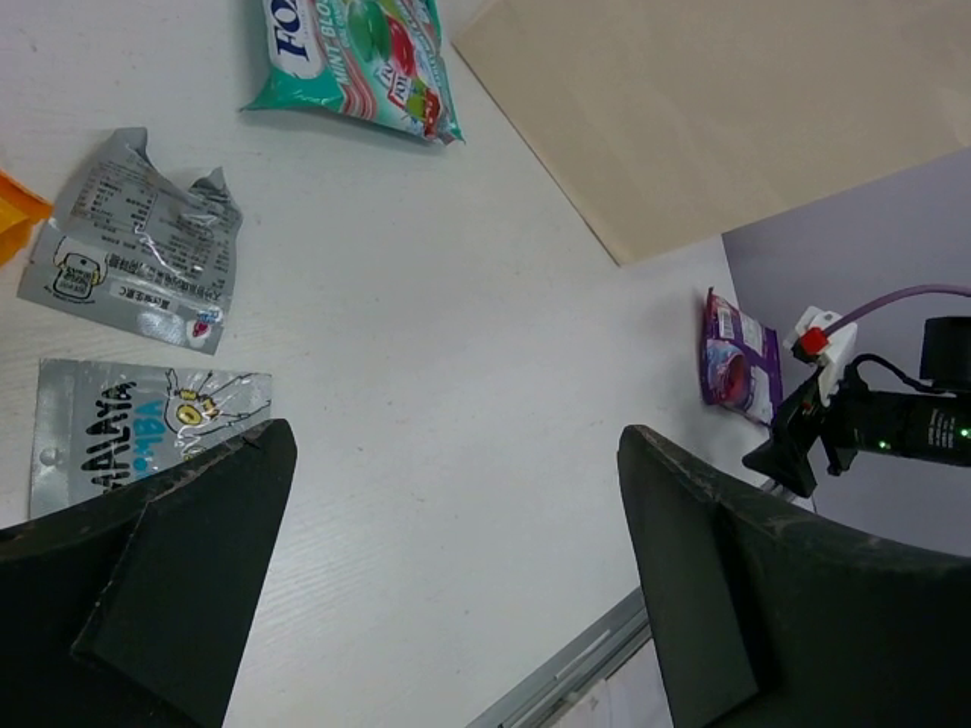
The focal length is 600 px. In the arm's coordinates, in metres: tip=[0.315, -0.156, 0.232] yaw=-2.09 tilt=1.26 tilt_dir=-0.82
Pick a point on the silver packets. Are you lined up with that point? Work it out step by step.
Silver packets: at (138, 258)
Where the gripper would land if lowered vertically: (186, 482)
Gap right in the image ≈ -0.039 m
Gap up in the image ≈ 0.109 m
Image right, in the arm's axes = (cos(yaw), sin(yaw)) = (cos(-2.09), sin(-2.09)) = (-0.496, -0.868)
Image up, in the arm's axes = (-sin(yaw), cos(yaw)) = (0.868, -0.496)
Move = gap right · image right + gap up · image up = -0.039 · (-0.496, -0.868) + 0.109 · (0.868, -0.496) = (0.114, -0.020) m
New position = tip + move = (0.315, -0.156) + (0.114, -0.020) = (0.429, -0.176) m
Length of the move = √(0.114² + (-0.020)²) = 0.116 m
Lined up (within 0.02 m)? 0.116 ≥ 0.02, so no
